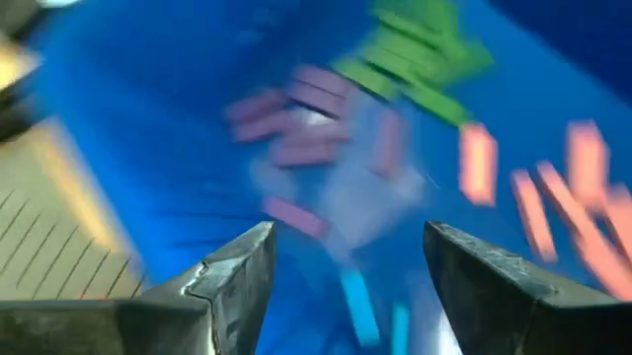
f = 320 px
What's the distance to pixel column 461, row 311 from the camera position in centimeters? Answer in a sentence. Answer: I'd say 8 cm.
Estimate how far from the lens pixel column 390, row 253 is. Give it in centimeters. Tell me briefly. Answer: Looks like 36 cm.
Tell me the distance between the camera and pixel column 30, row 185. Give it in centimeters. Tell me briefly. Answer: Looks like 46 cm.
